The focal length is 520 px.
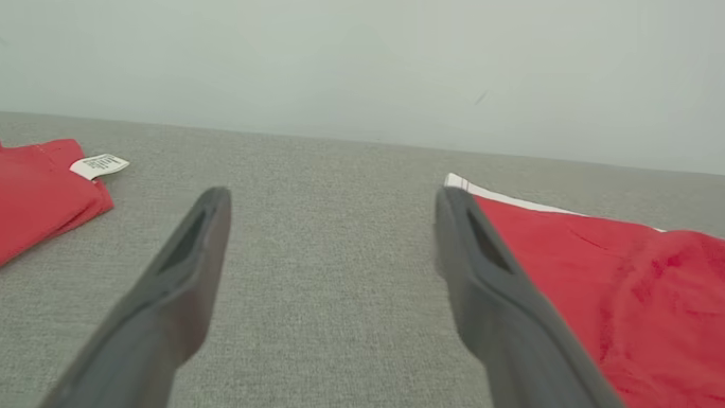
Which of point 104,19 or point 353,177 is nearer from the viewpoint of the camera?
point 353,177

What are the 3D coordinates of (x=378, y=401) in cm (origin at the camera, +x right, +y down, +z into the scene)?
(0.7, 9.2, 25.2)

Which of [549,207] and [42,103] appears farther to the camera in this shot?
[42,103]

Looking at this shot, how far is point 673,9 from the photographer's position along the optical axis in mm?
634

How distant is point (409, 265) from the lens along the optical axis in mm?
330

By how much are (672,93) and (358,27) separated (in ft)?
1.46

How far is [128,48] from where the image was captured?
1.775 ft

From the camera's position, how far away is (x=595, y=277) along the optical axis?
1.152ft

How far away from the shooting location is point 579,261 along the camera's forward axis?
0.36 meters

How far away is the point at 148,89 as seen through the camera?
1.871 ft

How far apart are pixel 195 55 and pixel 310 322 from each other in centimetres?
39.9

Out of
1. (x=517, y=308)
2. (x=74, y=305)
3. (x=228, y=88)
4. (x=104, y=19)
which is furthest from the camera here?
(x=228, y=88)

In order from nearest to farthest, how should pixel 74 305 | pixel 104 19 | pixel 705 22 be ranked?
pixel 74 305 → pixel 104 19 → pixel 705 22

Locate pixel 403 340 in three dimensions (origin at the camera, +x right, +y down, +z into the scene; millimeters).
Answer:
(20, 71, 281)

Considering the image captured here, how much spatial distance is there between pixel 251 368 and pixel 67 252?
128 mm

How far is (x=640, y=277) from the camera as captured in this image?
34.0 cm

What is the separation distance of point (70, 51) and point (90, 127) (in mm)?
177

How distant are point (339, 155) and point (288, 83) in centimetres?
19.6

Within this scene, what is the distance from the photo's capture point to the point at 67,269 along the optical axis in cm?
27.2

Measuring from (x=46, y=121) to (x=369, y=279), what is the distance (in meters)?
0.32

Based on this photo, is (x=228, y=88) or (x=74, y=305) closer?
(x=74, y=305)

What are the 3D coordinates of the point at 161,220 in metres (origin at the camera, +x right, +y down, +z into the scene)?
(-0.127, 0.011, 0.319)

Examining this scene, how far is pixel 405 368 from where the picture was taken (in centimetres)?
26.8
